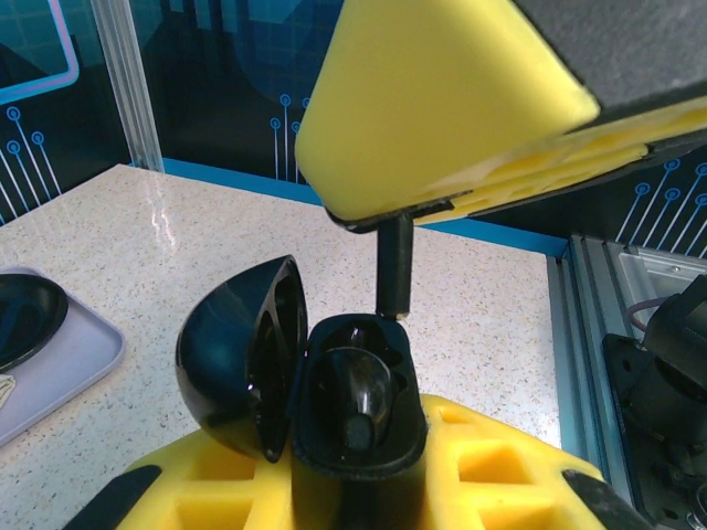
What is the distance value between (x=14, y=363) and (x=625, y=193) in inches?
28.27

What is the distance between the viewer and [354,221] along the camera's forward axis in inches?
2.76

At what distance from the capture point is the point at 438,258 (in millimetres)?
565

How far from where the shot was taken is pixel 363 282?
1.699 ft

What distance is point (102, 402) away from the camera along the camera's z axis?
366 millimetres

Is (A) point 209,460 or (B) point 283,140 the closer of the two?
(A) point 209,460

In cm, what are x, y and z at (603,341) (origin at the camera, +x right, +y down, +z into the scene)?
(26.8, 8.3, 45.7)

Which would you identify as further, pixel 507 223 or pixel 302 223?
pixel 507 223

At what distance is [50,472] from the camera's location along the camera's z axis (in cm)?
31.7

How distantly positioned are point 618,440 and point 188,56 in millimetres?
736

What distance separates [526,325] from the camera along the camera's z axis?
0.474m

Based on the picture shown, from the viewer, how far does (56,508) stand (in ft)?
0.977

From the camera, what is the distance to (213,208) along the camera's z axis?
635mm

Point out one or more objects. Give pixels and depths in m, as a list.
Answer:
- black charging case (359, 403): 0.056 m

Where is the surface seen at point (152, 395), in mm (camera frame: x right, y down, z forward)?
(-176, 115, 375)

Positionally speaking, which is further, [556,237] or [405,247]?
[556,237]

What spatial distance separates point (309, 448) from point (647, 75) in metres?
0.058

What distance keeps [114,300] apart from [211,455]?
0.467 m
